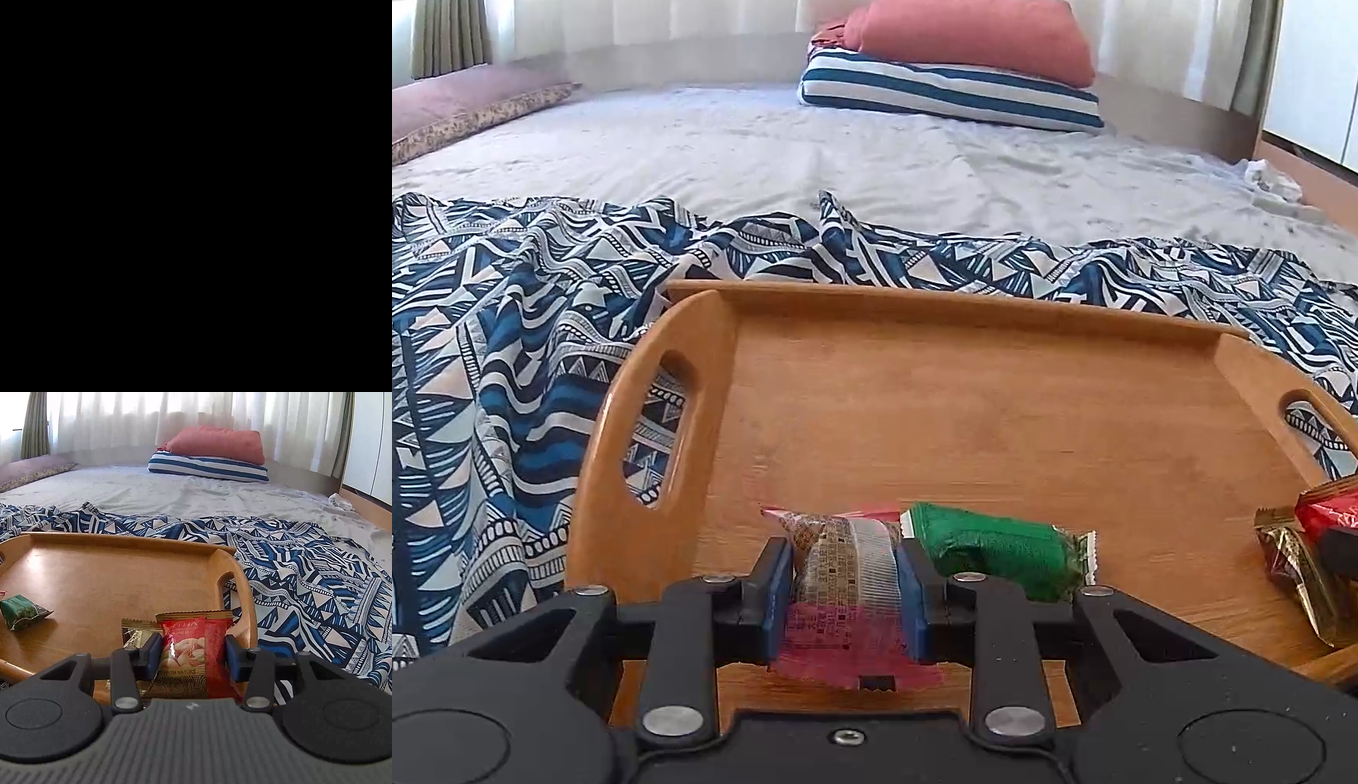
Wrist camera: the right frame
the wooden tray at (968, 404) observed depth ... 26.8 centimeters
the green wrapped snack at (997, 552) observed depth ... 16.4 centimeters
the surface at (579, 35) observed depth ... 121.2 centimeters
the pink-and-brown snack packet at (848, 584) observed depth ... 13.2 centimeters
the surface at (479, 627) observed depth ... 14.2 centimeters
